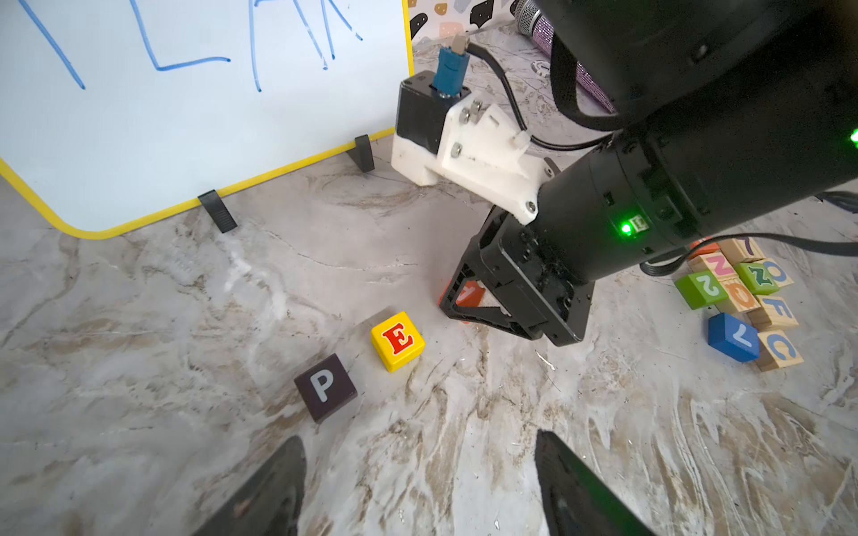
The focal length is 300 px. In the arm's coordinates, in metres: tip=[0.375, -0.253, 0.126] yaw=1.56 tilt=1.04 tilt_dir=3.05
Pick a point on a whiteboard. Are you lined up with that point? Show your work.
Whiteboard: pixel (162, 101)
Where the gripper would land if it went straight down: (397, 466)
Offset right in the picture ~ -0.174 m
Offset up in the picture ~ 0.193 m
Picture right, in the arm's axes = (cos(yaw), sin(yaw)) = (cos(1.56), sin(1.56)) = (0.011, 1.000)
Picture up, in the arm's axes = (-sin(yaw), cos(yaw)) = (-1.000, 0.011)
Move = offset right * picture right + offset up * picture up = -0.174 * (0.011, 1.000) + 0.193 * (-1.000, 0.011) = (-0.195, -0.172) m
New position = tip + move = (0.375, -0.253) + (-0.195, -0.172) = (0.180, -0.425) m
Length of the move = sqrt((-0.195)**2 + (-0.172)**2) = 0.260 m
Lined up (within 0.02 m)? 0.260 >= 0.02, so no
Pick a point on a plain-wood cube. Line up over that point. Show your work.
Plain-wood cube: pixel (740, 250)
Where the gripper would land if it went straight down: (397, 466)
Offset right in the picture ~ 0.348 m
Offset up in the picture ~ 0.185 m
Picture right, in the arm's axes = (cos(yaw), sin(yaw)) = (cos(1.56), sin(1.56)) = (0.011, 1.000)
Picture up, in the arm's axes = (-sin(yaw), cos(yaw)) = (-1.000, 0.011)
Move = offset right * picture right + offset up * picture up = 0.348 * (0.011, 1.000) + 0.185 * (-1.000, 0.011) = (-0.181, 0.350) m
New position = tip + move = (0.375, -0.253) + (-0.181, 0.350) = (0.194, 0.097) m
Length of the move = sqrt((-0.181)**2 + 0.350**2) = 0.394 m
Already lined up (within 0.02 m)? 0.394 >= 0.02, so no
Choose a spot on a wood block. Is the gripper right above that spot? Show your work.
Wood block: pixel (773, 317)
Where the gripper would land if it went straight down: (397, 466)
Offset right in the picture ~ 0.340 m
Offset up in the picture ~ 0.113 m
Picture right, in the arm's axes = (cos(yaw), sin(yaw)) = (cos(1.56), sin(1.56)) = (0.011, 1.000)
Picture up, in the arm's axes = (-sin(yaw), cos(yaw)) = (-1.000, 0.011)
Move = offset right * picture right + offset up * picture up = 0.340 * (0.011, 1.000) + 0.113 * (-1.000, 0.011) = (-0.109, 0.341) m
New position = tip + move = (0.375, -0.253) + (-0.109, 0.341) = (0.266, 0.088) m
Length of the move = sqrt((-0.109)**2 + 0.341**2) = 0.358 m
Lined up (within 0.02 m)? 0.358 >= 0.02, so no
